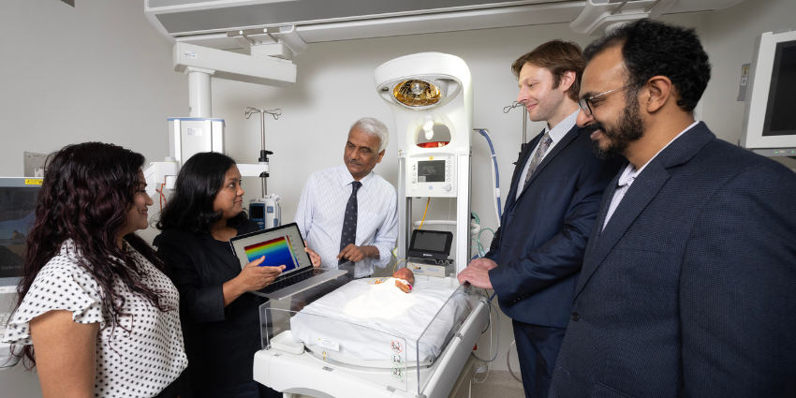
Q: What's the straight distance from the navy suit jacket at (547, 230) over to the black long-sleeve top at (207, 310) (meters)? Round it. Leave out the unit.
A: 1.0
Q: From the camera, how far is the navy suit jacket at (547, 230) (meters)? Round it. Leave out the unit.
A: 1.2
Q: What's the range from the camera to the black long-sleeve top (meters)? Round it. Leave out the unit.
A: 1.3
Q: Depth estimate for the spot at pixel (196, 191), please. Measure in meters. Round it. Leave out the unit.
A: 1.4
Q: In this picture, how far from the camera is the man in white dress shirt at (351, 205) (meters)? Round it. Leave out the unit.
A: 2.0
